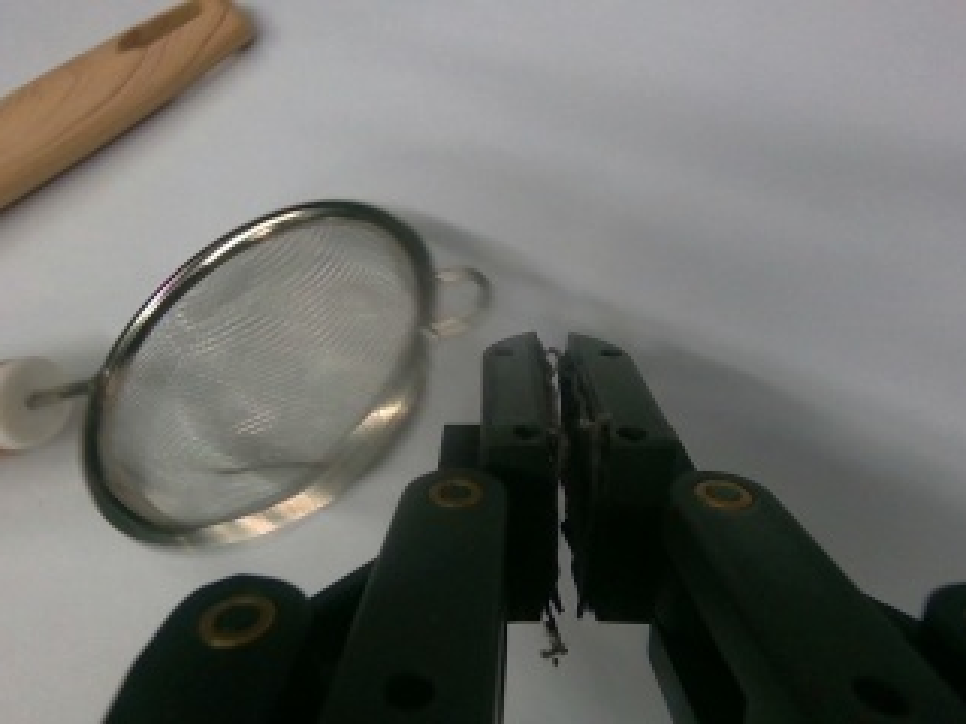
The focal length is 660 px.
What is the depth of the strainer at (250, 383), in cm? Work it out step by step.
Actual size ≈ 8.8 cm
Edge pixels: (87, 476), (452, 269)
Size in pixels = √((452 − 87)² + (476 − 269)²) = 420 px
Distance from the camera = focal length × actual size / size in pixels = 660 × 8.8 / 420 = 13.8 cm
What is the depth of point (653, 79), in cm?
14.3
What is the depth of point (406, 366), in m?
0.14
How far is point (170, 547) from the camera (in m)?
0.14
